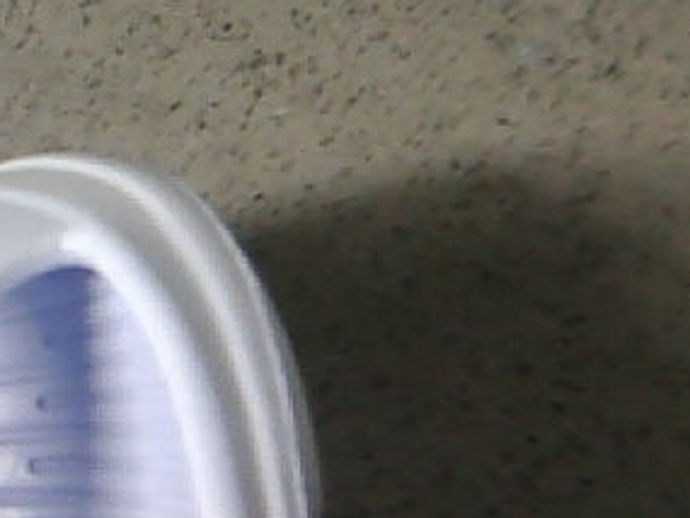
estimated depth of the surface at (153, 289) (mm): 116
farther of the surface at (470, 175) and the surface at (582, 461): surface at (470, 175)
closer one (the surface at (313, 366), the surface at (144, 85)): surface at (313, 366)
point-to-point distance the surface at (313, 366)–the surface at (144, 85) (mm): 109
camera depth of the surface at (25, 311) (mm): 142
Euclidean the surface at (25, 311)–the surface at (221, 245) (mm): 31
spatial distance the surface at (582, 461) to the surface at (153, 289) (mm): 116
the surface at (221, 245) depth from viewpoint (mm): 126
